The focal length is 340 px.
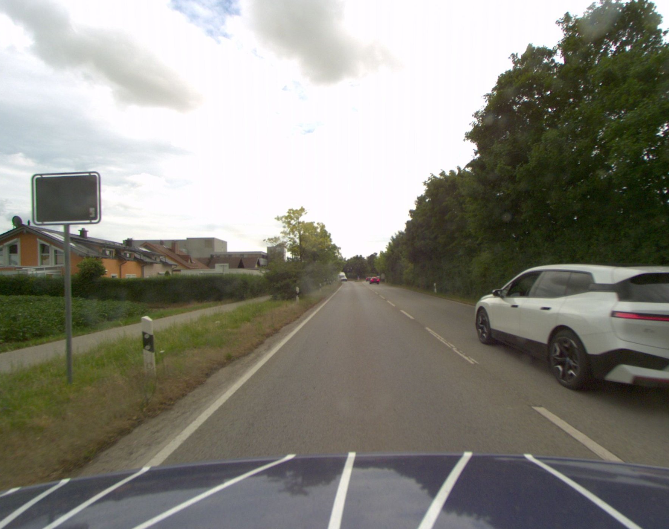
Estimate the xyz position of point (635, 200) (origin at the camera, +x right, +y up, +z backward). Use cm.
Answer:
(728, 153, -794)

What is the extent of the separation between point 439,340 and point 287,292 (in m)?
15.2

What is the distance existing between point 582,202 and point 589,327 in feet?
21.7

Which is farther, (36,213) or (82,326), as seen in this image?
(82,326)

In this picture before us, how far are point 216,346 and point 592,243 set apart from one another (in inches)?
436

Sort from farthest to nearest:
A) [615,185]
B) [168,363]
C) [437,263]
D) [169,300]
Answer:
[437,263] → [169,300] → [615,185] → [168,363]

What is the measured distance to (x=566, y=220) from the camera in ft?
36.8

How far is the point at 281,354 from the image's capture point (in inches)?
291

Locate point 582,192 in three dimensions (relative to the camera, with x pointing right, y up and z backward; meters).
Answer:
(6.58, 1.88, -8.81)

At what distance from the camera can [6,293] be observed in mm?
25199

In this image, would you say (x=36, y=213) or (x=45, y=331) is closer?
(x=36, y=213)

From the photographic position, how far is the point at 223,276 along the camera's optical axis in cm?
2586

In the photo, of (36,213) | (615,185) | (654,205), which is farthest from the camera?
(654,205)

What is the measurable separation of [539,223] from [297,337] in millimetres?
9339

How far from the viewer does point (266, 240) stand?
27057 mm

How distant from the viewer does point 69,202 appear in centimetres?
468

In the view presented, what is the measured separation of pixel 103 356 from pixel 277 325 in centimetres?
450

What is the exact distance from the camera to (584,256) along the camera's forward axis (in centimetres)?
1058

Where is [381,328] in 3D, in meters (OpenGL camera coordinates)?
(1.52, -2.03, -10.63)

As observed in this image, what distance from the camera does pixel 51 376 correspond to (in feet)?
19.8

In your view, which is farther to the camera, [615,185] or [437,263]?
[437,263]

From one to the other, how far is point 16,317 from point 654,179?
18911 millimetres

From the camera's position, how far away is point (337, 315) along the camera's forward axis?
14295mm
